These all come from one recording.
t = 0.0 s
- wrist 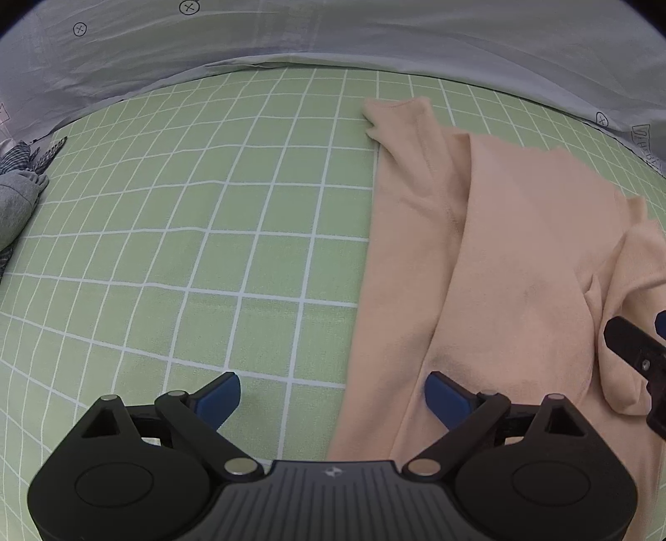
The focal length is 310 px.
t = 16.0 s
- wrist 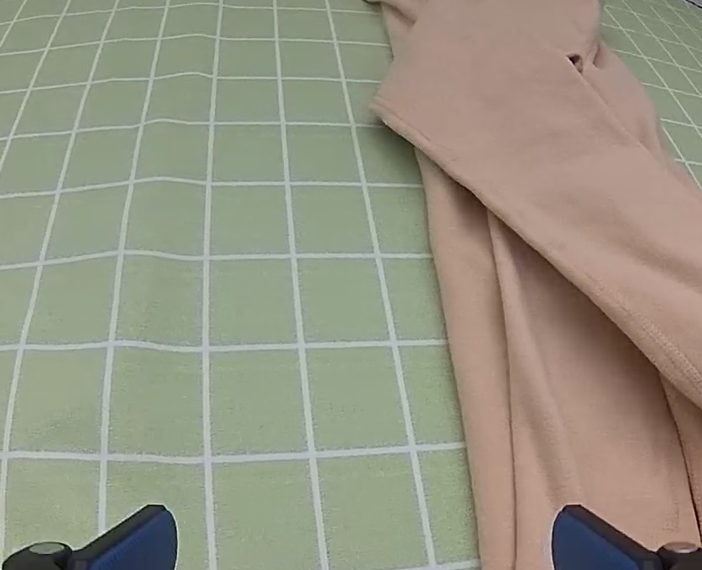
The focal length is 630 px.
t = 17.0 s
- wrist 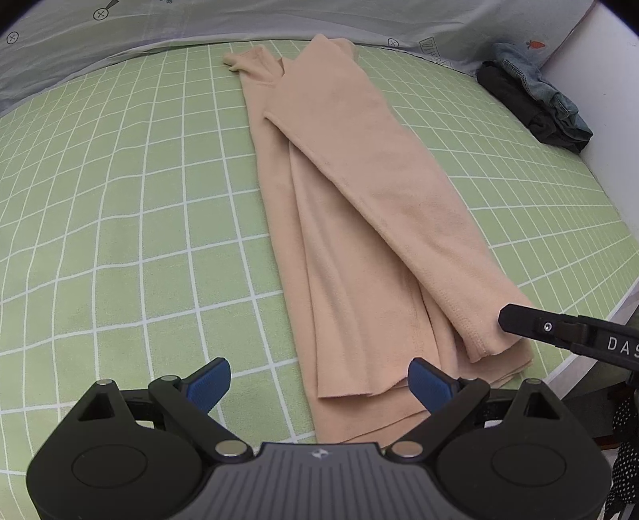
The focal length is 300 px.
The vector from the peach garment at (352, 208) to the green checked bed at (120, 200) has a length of 7.6 in.
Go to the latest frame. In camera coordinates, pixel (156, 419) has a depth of 3.2 in.
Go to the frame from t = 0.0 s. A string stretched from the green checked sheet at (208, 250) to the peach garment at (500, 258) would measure 7.1 in.
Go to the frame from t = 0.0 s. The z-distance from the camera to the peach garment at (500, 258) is 5.7 in.
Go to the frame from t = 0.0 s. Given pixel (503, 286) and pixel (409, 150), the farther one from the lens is pixel (409, 150).
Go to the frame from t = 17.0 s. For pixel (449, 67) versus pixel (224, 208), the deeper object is pixel (449, 67).
